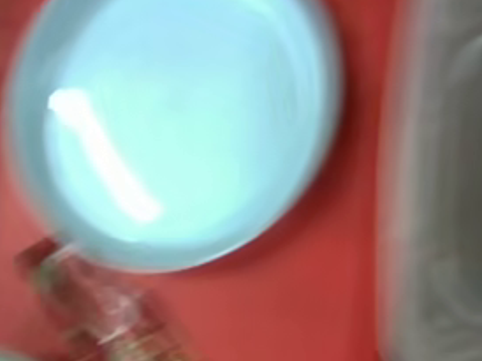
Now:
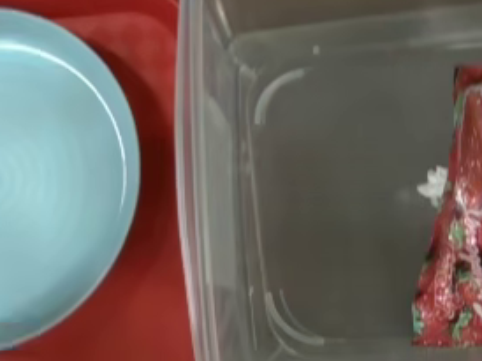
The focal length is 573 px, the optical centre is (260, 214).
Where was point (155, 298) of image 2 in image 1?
[323, 246]
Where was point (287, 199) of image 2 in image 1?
[476, 165]
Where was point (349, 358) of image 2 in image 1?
out of view
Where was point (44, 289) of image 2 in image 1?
[215, 221]
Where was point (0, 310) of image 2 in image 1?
[171, 235]
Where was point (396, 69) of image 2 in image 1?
out of view
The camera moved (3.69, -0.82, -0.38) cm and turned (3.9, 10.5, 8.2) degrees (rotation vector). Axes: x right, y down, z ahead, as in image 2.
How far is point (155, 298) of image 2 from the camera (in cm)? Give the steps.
Match in image 1: (323, 246)
Lens distortion: small
Corrected for the turn = (323, 246) rotated by (-3.9, -10.5, -8.2) degrees = (225, 283)
Parallax in x = 225 - 155 = 70 px
Pixels from centre = 225 - 260 = -35 px
Depth = (focal length * move right - pixels from centre * move ahead) / parallax = (573 * 3.69 - (-35) * (-0.38)) / 70 = (2114.37 - 13.3) / 70 = 2101.07 / 70 = 30.0 cm
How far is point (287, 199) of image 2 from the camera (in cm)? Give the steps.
Match in image 1: (476, 165)
Lens distortion: small
Corrected for the turn = (476, 165) rotated by (-3.9, -10.5, -8.2) degrees = (356, 184)
Parallax in x = 356 - 287 = 69 px
Pixels from centre = 356 - 260 = 96 px
Depth = (focal length * move right - pixels from centre * move ahead) / parallax = (573 * 3.69 - 96 * (-0.38)) / 69 = (2114.37 - (-36.48)) / 69 = 2150.85 / 69 = 31.2 cm
